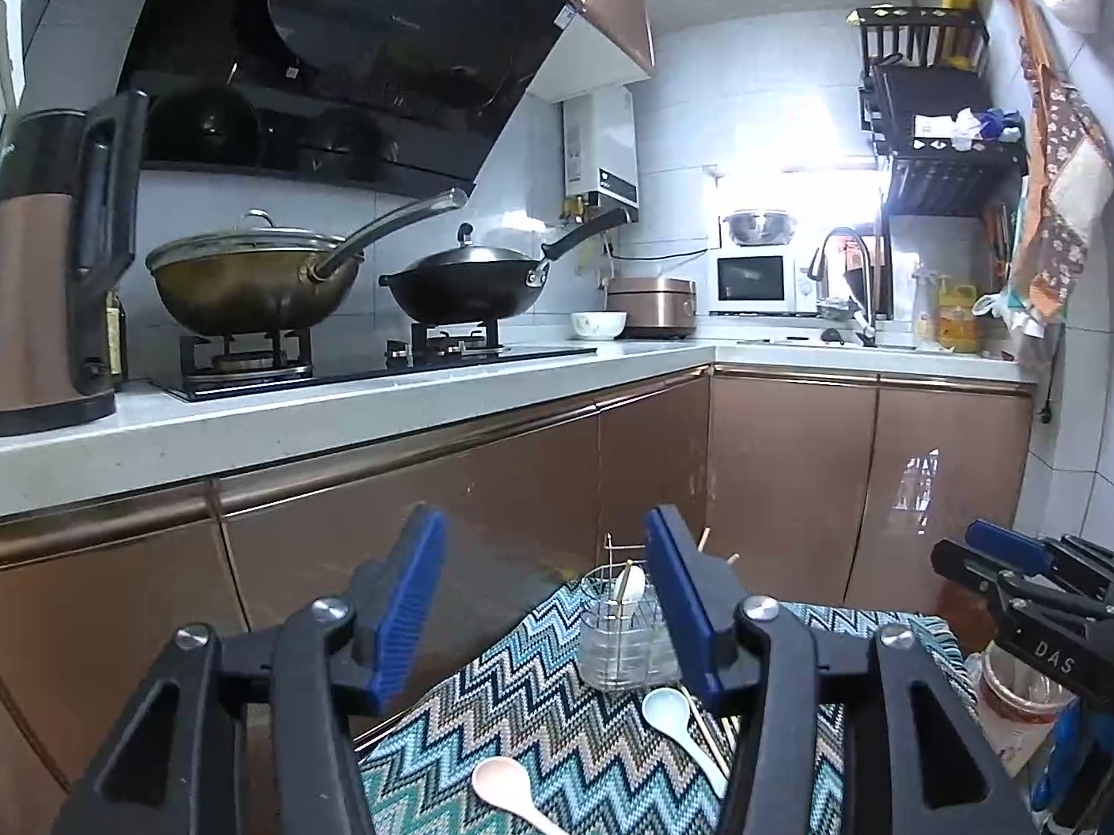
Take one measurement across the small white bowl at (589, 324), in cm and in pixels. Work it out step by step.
Physical size ≈ 16.6 cm
Edges: (572, 326), (624, 326)
Apparent size = 624 − 572 = 52 px
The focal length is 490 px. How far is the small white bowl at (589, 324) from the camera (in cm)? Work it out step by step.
Distance = focal length × physical size / apparent size = 490 × 16.6 / 52 = 156.4 cm
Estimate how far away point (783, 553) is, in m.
1.16
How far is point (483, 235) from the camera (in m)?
1.33
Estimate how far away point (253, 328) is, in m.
0.55
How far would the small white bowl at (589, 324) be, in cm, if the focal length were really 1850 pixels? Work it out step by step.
Distance = focal length × physical size / apparent size = 1850 × 16.6 / 52 = 590.6 cm
